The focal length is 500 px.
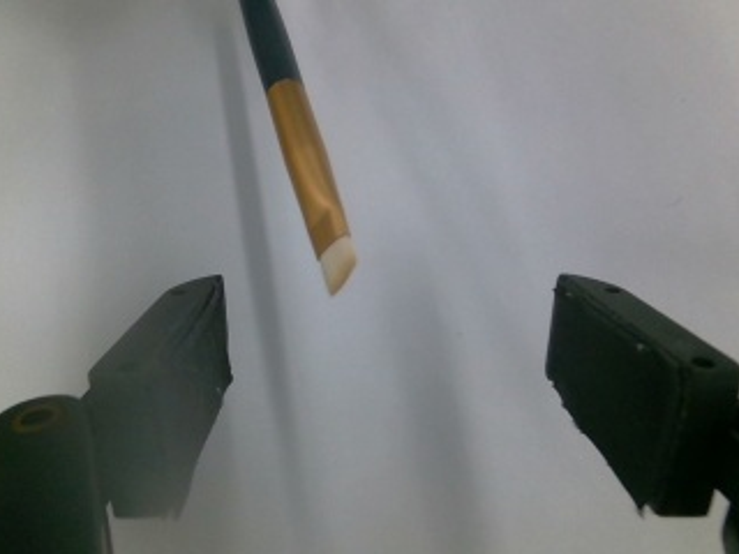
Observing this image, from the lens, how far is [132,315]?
0.160m

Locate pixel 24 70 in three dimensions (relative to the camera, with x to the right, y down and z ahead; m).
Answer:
(-0.124, -0.074, 0.173)

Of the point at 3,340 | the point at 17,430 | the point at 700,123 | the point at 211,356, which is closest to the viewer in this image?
the point at 17,430

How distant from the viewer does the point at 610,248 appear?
0.171 meters

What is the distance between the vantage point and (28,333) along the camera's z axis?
0.157 meters

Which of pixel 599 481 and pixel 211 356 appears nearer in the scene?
pixel 211 356

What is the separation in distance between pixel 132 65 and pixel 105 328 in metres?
0.094

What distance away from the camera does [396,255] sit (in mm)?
168

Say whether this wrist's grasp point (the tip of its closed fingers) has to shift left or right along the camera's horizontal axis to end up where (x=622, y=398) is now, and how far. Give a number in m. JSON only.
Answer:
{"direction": "right", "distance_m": 0.035}

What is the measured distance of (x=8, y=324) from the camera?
0.158 m

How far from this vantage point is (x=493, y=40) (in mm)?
183

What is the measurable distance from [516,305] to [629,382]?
0.299ft

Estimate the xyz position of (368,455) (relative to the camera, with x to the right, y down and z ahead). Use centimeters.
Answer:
(-0.1, 5.6, 15.7)

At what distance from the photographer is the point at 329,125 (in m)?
0.175

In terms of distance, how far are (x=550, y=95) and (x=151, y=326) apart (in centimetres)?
16.0

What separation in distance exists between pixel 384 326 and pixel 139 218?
0.296 feet

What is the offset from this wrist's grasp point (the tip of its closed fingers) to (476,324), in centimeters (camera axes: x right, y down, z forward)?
(3.1, 0.9, 5.2)

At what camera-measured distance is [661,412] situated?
69 millimetres

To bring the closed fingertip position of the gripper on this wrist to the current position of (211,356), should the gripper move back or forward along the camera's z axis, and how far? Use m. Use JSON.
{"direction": "back", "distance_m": 0.026}

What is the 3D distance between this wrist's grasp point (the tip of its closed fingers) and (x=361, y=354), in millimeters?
53

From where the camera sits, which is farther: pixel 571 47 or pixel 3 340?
pixel 571 47

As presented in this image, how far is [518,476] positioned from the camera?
0.158 meters

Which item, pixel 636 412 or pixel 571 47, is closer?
pixel 636 412

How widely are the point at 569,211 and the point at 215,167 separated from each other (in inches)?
4.78

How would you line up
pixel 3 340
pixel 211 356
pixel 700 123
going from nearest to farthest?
pixel 211 356
pixel 3 340
pixel 700 123

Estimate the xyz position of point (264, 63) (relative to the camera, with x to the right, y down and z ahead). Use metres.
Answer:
(-0.020, -0.041, 0.096)
